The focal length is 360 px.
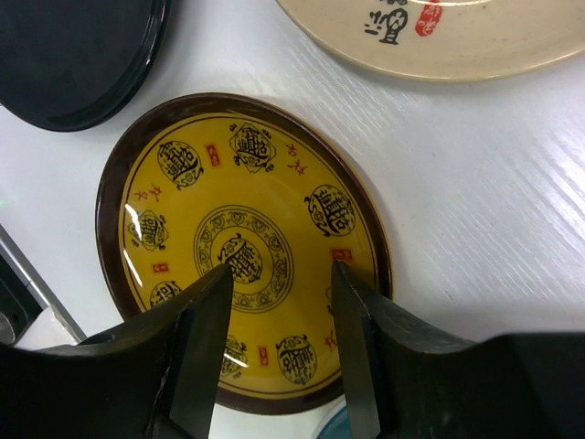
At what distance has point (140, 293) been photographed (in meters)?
0.20

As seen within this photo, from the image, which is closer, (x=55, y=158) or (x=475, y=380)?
(x=475, y=380)

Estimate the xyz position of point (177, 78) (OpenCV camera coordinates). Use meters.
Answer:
(-0.053, -0.065, 0.163)

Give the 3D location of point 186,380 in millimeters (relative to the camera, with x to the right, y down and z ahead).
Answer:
(-26, 37, 85)

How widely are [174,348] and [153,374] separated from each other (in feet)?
0.04

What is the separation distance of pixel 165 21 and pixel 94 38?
0.04 m

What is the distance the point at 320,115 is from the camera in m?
0.14

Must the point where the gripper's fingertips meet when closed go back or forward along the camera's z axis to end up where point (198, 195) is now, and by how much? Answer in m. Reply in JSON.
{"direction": "forward", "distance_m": 0.022}

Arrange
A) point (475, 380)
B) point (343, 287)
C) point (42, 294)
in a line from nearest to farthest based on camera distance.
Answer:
1. point (475, 380)
2. point (343, 287)
3. point (42, 294)

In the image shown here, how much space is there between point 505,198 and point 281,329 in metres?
0.11

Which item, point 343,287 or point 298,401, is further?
point 298,401

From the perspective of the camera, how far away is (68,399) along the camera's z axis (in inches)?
1.85

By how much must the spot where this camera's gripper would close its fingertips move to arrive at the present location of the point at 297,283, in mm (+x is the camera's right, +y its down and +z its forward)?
(7, 8, 14)

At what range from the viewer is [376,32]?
0.12 m

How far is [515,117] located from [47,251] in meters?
0.27

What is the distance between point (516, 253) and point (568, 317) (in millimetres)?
29

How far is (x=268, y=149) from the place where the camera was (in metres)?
0.15

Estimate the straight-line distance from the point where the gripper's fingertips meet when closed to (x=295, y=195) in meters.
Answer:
0.03

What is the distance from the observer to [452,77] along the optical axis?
111 millimetres

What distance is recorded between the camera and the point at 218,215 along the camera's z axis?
170 mm

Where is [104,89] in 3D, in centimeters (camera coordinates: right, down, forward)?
(-9.0, -6.3, 17.0)

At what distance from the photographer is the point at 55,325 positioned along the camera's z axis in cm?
25.6

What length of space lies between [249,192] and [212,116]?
0.117 ft

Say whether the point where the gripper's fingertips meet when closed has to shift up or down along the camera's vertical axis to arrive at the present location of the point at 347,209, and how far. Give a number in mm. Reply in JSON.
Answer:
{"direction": "up", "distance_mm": 24}

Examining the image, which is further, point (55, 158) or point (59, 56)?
point (55, 158)

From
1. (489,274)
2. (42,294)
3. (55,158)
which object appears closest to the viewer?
(489,274)

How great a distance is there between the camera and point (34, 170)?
222mm
